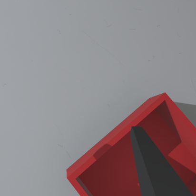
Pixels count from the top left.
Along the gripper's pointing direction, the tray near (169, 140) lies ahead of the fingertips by 5.2 cm.
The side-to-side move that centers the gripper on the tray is 9.6 cm right.
